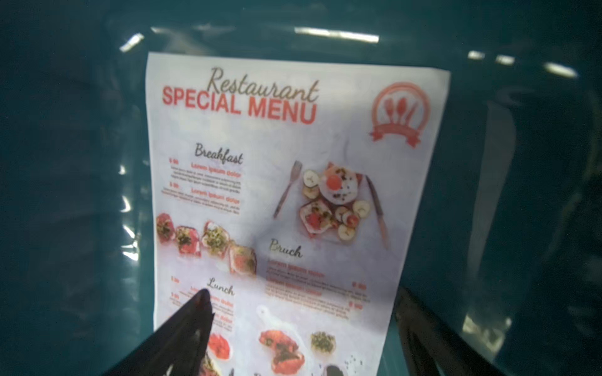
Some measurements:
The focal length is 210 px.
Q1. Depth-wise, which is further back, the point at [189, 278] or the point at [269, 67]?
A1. The point at [189, 278]

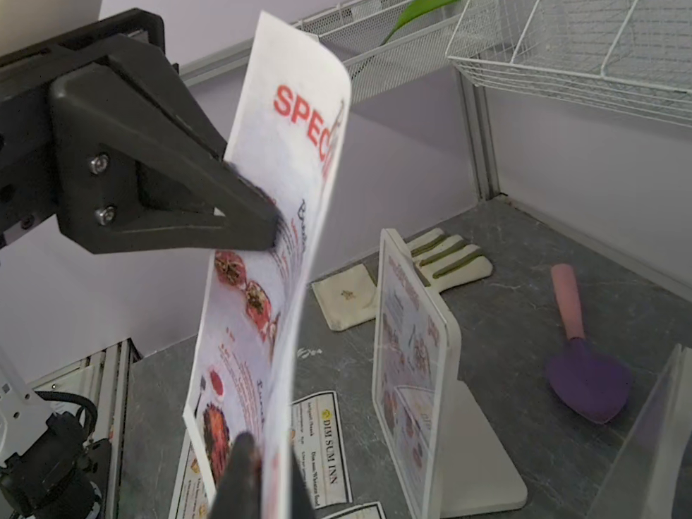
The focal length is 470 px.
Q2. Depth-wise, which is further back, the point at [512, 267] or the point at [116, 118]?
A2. The point at [512, 267]

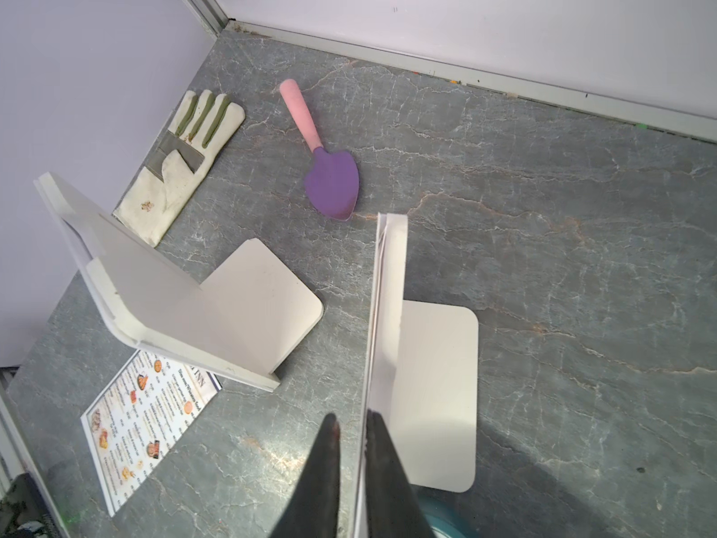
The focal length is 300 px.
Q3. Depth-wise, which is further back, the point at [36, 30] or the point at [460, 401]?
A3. The point at [36, 30]

